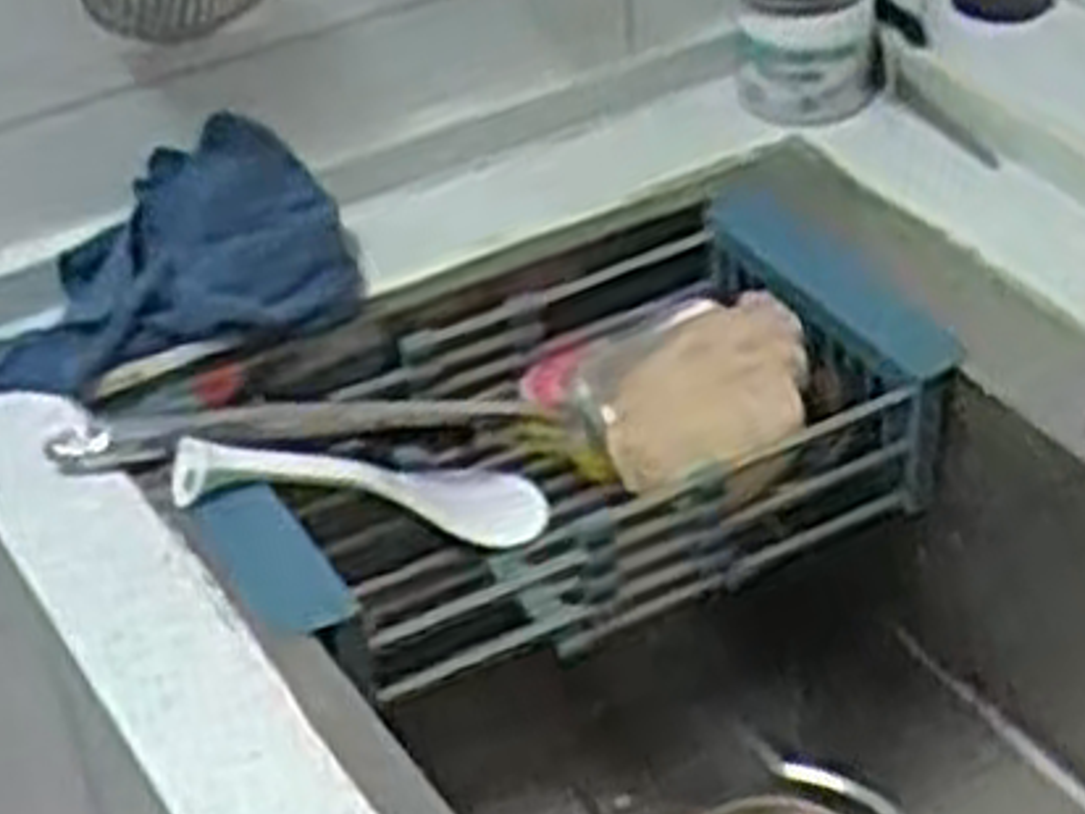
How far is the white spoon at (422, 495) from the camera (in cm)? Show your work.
Edges: (171, 476), (548, 516)
Actual size parallel to the image plane ~ 19.1 cm
Size in pixels = sqrt((548 - 171)**2 + (516 - 476)**2) = 379 px
Focal length ~ 1960 px
Distance from the camera = focal length * actual size / size in pixels = 1960 * 19.1 / 379 = 98.8 cm
